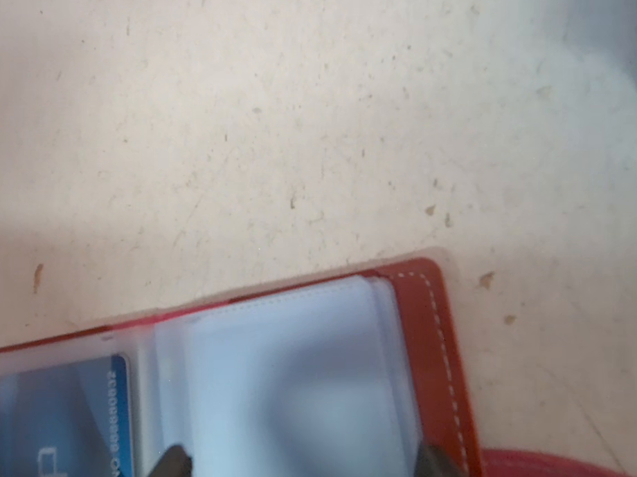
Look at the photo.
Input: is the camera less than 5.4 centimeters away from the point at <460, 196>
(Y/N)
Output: N
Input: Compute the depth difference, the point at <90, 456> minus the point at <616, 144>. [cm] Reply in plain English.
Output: 3.0 centimeters.
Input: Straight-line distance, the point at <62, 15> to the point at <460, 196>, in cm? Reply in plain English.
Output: Approximately 16.0 centimeters.
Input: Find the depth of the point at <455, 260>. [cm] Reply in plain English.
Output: Estimated at 11.4 centimeters.
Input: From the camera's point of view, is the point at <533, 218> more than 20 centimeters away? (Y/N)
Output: N
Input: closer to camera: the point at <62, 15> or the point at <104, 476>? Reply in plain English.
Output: It's the point at <104, 476>.
